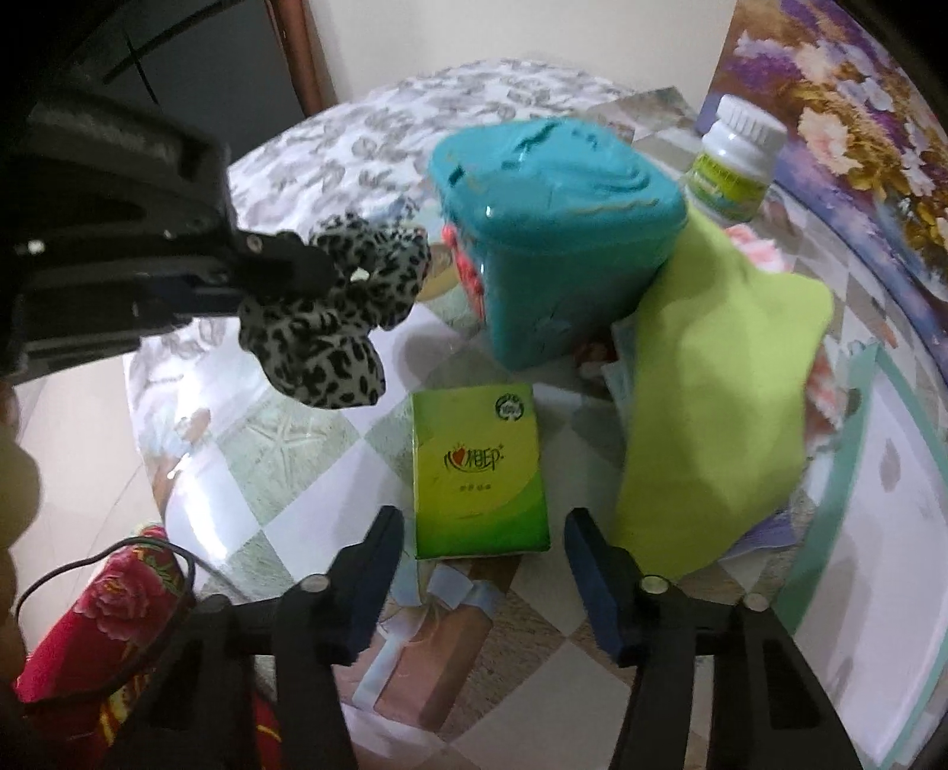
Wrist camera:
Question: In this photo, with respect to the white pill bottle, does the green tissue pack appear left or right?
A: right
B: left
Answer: B: left

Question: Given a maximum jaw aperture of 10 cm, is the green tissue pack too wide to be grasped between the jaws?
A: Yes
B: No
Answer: B: No

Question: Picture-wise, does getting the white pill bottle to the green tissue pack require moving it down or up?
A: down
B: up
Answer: A: down

